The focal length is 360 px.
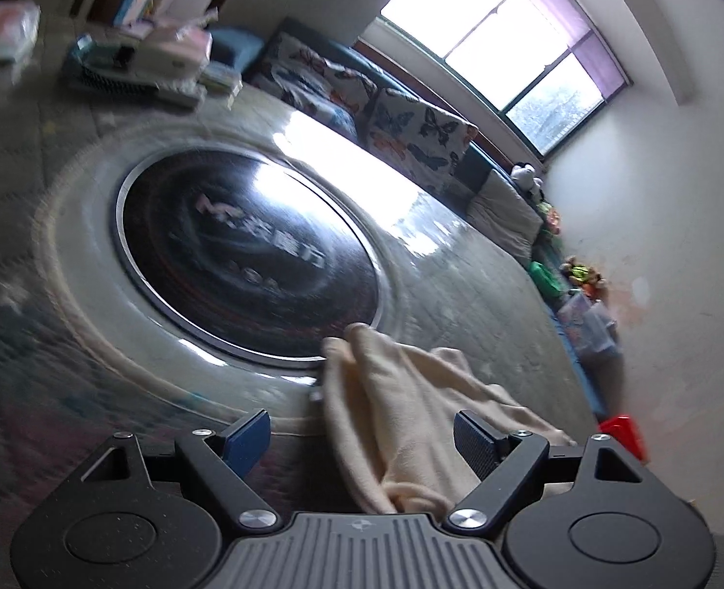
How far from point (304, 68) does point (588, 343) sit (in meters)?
2.123

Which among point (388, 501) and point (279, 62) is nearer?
point (388, 501)

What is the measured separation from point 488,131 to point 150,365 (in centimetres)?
306.2

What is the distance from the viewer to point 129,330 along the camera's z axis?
0.151 metres

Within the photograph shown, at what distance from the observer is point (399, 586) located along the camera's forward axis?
1.72 inches

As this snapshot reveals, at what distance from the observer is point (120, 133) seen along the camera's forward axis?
230mm

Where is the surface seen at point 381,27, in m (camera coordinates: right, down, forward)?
(0.137, -1.906, 2.037)

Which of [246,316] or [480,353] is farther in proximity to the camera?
[480,353]

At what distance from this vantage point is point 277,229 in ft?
0.930

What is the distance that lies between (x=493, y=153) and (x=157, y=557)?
2.810m

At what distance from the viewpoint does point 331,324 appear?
9.94 inches

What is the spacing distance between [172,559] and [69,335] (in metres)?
0.134

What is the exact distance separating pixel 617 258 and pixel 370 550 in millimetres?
2670

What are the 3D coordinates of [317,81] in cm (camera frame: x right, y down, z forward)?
(-21.5, -105.2, 154.5)

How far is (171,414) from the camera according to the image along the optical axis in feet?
0.457

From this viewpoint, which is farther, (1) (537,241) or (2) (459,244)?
(1) (537,241)

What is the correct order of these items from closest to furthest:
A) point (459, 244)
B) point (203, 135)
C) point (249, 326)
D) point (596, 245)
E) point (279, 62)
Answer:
1. point (249, 326)
2. point (203, 135)
3. point (459, 244)
4. point (279, 62)
5. point (596, 245)

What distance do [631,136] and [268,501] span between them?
10.904ft

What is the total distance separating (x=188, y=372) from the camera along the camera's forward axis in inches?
6.28

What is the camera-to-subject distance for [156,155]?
245 mm

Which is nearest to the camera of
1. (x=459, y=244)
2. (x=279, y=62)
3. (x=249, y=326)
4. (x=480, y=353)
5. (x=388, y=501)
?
(x=388, y=501)

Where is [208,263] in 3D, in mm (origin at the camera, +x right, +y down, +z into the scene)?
(-98, -21, 215)

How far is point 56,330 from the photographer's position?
0.121m
